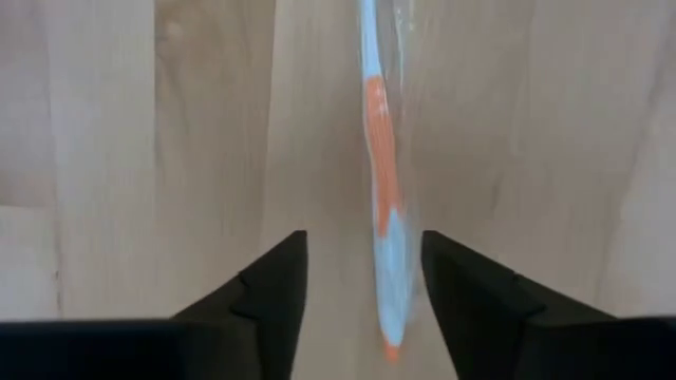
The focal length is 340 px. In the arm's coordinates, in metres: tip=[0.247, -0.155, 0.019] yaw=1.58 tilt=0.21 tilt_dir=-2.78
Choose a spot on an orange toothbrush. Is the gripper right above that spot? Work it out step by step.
Orange toothbrush: at (382, 228)
Going straight down, the gripper lands at: (367, 219)
Error right in the image ≈ 0.006 m
Error up in the image ≈ -0.003 m
Image right, in the arm's axes = (cos(yaw), sin(yaw)) = (cos(1.58), sin(1.58)) = (-0.009, 1.000)
Image up, in the arm's axes = (-sin(yaw), cos(yaw)) = (-1.000, -0.009)
Move = error right × image right + error up × image up = 0.006 × (-0.009, 1.000) + (-0.003) × (-1.000, -0.009) = (0.003, 0.006) m
Target = tip + move = (0.247, -0.155) + (0.003, 0.006) = (0.250, -0.149) m
Distance to move = √(0.003² + 0.006²) = 0.007 m
Lined up (within 0.02 m)? 0.007 < 0.02, so yes
